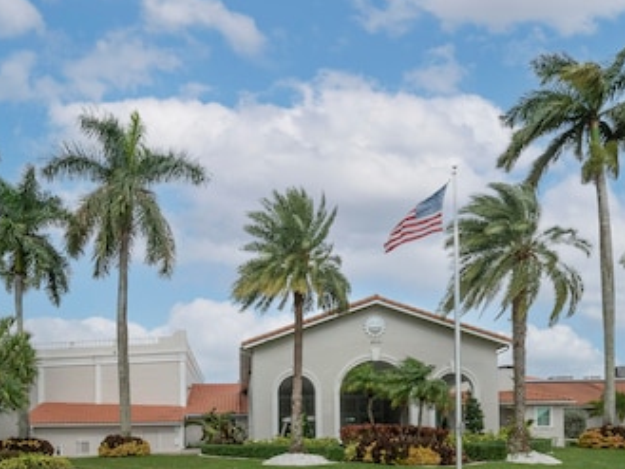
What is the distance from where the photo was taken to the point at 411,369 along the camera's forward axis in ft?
126

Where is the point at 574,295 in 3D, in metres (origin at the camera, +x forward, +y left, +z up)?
(34.22, -9.01, -2.10)

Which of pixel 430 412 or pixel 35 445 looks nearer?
pixel 35 445

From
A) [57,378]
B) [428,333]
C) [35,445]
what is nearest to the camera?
[35,445]

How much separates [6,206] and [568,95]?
2534 cm

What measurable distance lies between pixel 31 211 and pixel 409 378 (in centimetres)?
1921

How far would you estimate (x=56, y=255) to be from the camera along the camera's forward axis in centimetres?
4586

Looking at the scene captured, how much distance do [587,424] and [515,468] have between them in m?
32.6

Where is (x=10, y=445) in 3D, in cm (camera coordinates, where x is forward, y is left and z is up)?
(3781, 1172, -818)

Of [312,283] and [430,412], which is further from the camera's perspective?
[430,412]

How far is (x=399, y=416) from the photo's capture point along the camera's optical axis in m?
45.5

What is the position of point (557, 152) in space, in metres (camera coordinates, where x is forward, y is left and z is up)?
(43.02, -10.59, 3.53)

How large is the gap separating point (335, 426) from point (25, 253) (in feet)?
52.6

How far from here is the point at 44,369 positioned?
54866mm

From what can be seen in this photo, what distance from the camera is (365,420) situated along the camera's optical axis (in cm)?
4498

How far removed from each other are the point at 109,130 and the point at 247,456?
14283 millimetres

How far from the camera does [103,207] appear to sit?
3881 cm

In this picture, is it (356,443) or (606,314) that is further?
(606,314)

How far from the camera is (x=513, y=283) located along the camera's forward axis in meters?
33.2

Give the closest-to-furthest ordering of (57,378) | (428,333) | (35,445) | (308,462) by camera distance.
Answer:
(308,462)
(35,445)
(428,333)
(57,378)

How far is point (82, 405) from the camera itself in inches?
2098

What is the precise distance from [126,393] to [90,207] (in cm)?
770

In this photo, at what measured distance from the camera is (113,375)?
181 feet
